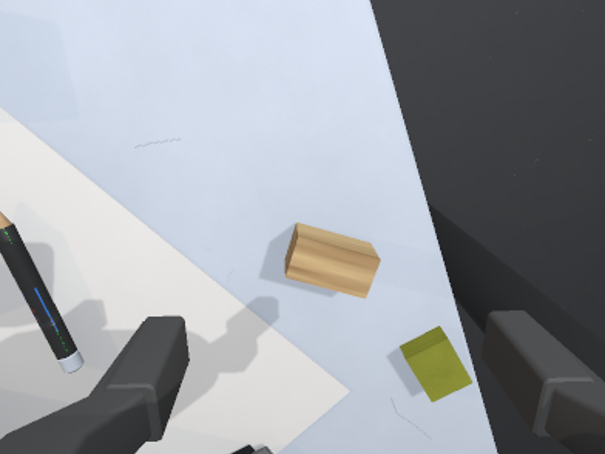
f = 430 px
Checking the spot at pixel column 482, row 417 against the block near column 331, row 261, the farther from the camera turns out to be the spot at pixel column 482, row 417.
In this image, the depth of the spot at pixel column 110, row 244 is roughly 20.6 cm.
The pen near column 33, row 289 has a depth from the camera of 20.1 cm.
For the spot at pixel column 539, row 204 versus the spot at pixel column 150, row 257, the deeper object is the spot at pixel column 539, row 204.
